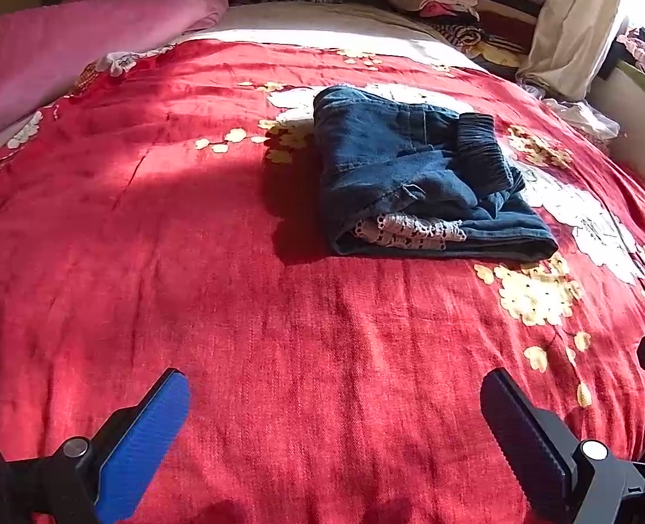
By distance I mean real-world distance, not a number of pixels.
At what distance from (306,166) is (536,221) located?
0.629 feet

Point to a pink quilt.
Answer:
(12,77)

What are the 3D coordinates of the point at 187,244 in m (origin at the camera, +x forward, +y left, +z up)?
(0.222, 0.087, 0.012)

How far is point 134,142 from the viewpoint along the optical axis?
0.996 ft

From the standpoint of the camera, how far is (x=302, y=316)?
195 millimetres

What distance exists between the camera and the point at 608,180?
0.388 metres

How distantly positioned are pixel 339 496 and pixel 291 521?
25 mm

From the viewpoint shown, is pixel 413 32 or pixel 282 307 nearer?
pixel 282 307

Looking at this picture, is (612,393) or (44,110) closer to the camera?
(612,393)

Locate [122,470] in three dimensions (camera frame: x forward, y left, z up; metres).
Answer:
(0.065, 0.047, -0.048)

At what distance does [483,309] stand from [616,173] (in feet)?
1.376

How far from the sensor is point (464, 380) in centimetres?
18.2

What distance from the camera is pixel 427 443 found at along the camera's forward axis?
158 millimetres

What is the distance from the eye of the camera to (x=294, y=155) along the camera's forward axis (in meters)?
0.308

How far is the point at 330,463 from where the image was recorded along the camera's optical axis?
0.149 metres

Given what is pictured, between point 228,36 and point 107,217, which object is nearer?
point 107,217

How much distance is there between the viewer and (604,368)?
0.189 m

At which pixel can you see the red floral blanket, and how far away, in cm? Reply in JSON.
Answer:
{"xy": [217, 282], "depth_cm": 20.4}

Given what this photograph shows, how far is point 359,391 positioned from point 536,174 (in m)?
0.337
